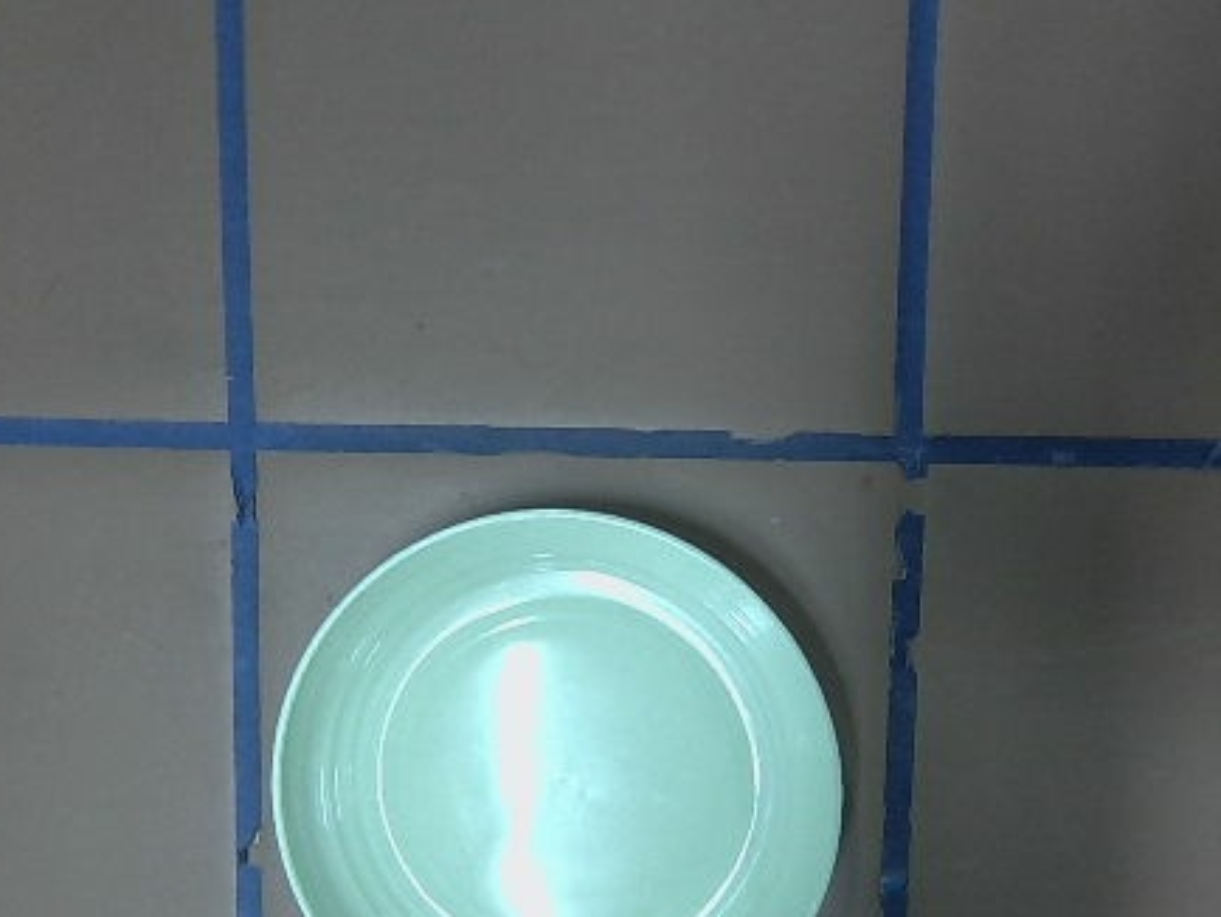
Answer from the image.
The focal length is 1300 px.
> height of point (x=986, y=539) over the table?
around 0.0 inches
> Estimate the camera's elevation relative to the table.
around 18.6 inches
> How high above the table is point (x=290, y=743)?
around 0.7 inches
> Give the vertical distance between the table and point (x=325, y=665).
around 0.6 inches
